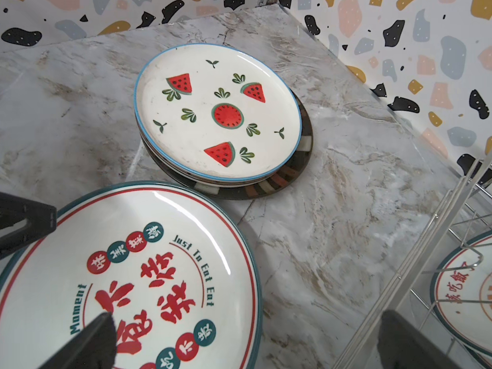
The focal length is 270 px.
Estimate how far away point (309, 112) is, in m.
0.424
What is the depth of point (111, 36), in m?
0.412
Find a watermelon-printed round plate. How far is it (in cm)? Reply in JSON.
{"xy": [215, 105], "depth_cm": 34.0}
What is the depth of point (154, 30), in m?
0.444
